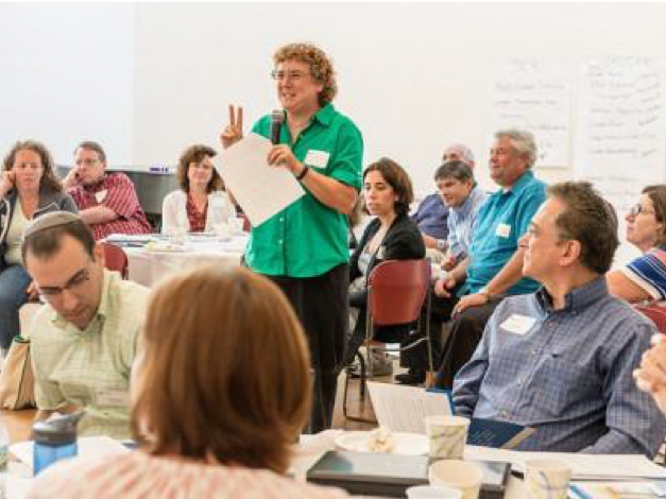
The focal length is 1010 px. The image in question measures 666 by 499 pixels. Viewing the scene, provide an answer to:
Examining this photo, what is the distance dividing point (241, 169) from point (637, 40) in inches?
177

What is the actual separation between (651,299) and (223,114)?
17.0 ft

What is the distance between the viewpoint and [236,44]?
28.2 feet

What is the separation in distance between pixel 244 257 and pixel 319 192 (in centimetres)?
52

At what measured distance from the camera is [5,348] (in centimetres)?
554

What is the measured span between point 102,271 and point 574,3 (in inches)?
229

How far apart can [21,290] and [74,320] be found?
3218 millimetres

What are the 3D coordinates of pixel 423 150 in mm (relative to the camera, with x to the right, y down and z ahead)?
(711, -783, 7968)

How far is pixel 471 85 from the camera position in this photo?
7.79m

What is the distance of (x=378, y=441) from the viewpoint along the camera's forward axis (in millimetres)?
2021

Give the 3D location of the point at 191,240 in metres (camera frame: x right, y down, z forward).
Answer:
(-0.84, -0.05, 6.04)

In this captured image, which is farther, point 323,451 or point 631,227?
point 631,227

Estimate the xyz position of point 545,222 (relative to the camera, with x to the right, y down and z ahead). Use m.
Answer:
(0.56, -0.07, 2.66)

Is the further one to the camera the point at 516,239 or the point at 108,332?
the point at 516,239

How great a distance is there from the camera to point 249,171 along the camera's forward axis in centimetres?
375

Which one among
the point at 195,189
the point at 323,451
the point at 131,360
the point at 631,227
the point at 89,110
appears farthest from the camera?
the point at 89,110

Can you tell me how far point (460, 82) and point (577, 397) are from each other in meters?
5.63

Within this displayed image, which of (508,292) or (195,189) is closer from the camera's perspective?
(508,292)

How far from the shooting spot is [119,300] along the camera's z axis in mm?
2448

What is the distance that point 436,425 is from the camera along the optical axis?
185 cm

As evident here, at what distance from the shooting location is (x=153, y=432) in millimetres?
1079

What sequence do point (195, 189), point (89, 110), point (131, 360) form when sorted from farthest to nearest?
point (89, 110)
point (195, 189)
point (131, 360)

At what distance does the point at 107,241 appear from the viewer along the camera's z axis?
5704 millimetres
